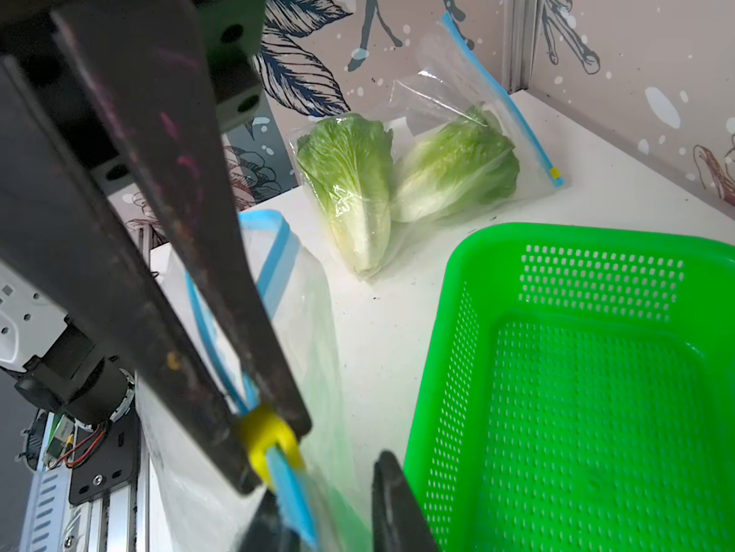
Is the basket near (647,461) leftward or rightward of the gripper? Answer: Right
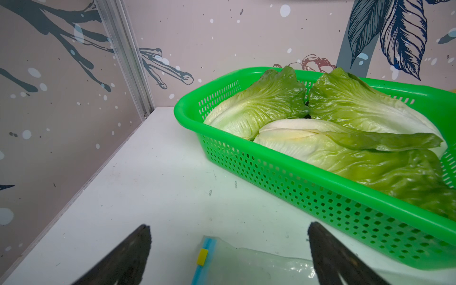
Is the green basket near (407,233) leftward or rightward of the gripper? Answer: Right
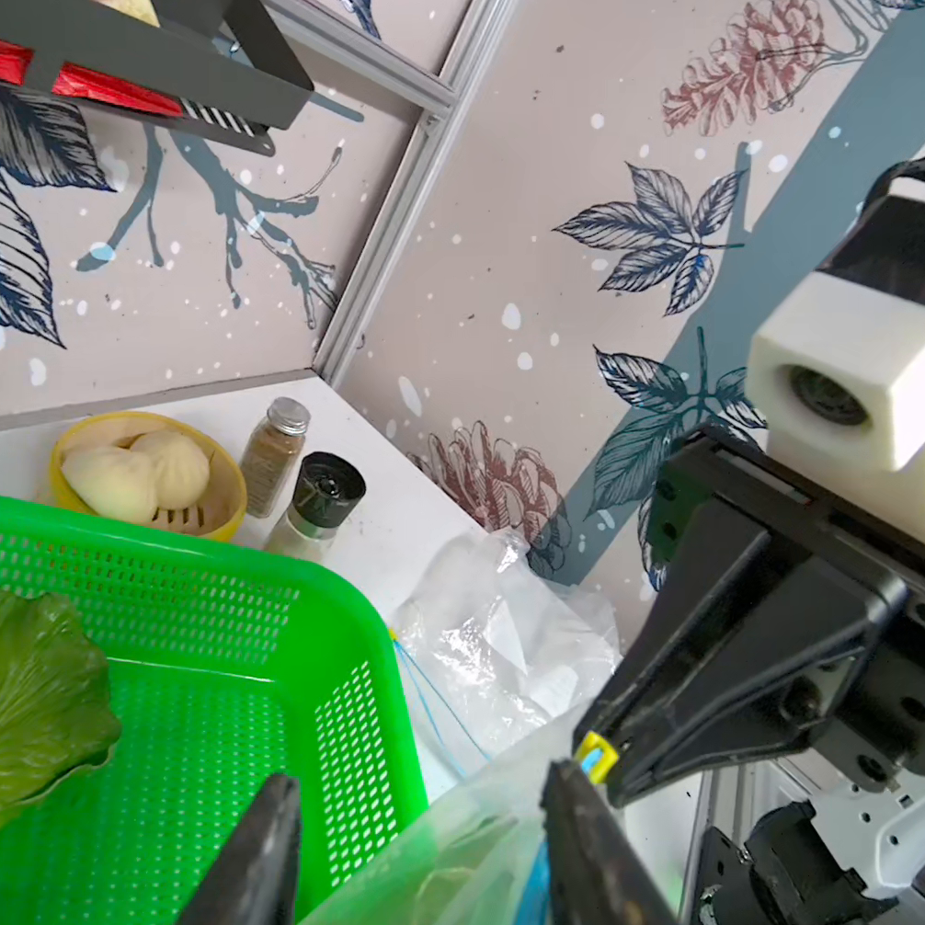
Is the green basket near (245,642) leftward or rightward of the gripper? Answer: Left
